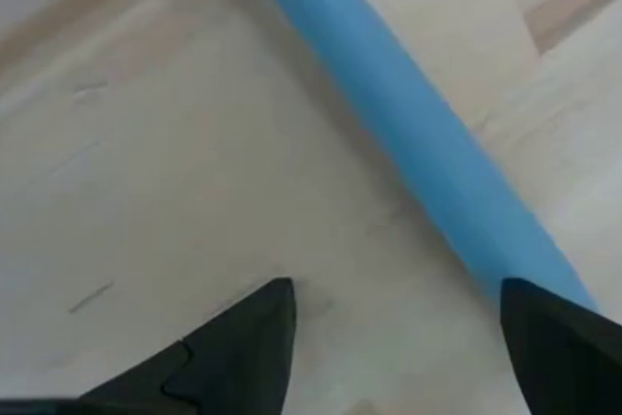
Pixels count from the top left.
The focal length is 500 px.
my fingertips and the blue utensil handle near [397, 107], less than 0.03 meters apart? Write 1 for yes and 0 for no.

0

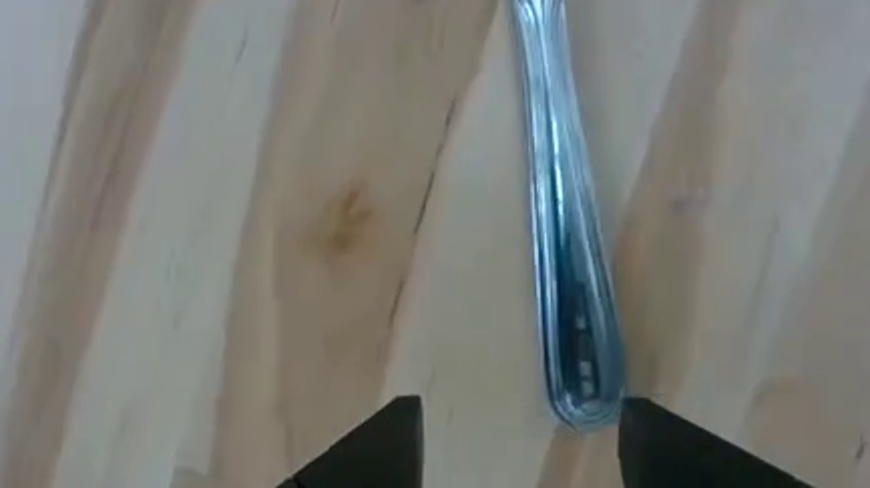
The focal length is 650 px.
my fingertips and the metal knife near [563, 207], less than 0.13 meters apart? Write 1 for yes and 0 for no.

1

